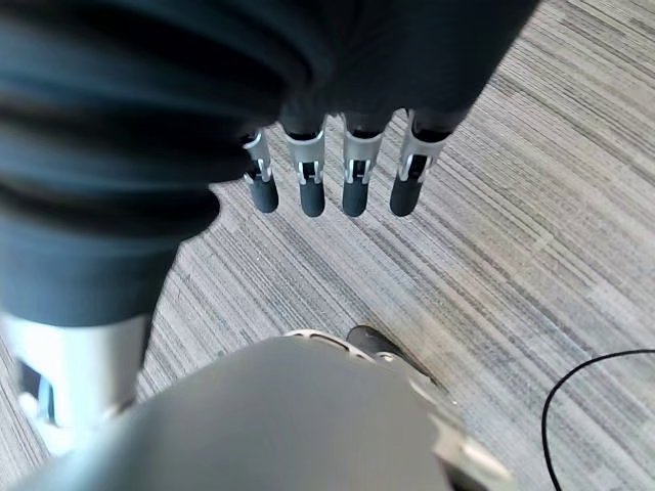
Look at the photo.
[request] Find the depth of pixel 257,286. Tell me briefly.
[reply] Looks like 628mm.
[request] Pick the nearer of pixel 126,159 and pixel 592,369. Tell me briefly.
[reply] Pixel 126,159 is closer.
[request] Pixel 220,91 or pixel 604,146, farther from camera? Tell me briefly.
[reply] Pixel 604,146, it's more distant.
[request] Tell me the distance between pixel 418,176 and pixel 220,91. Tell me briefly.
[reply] About 114mm apart.
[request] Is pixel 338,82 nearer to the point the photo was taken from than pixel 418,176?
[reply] Yes.
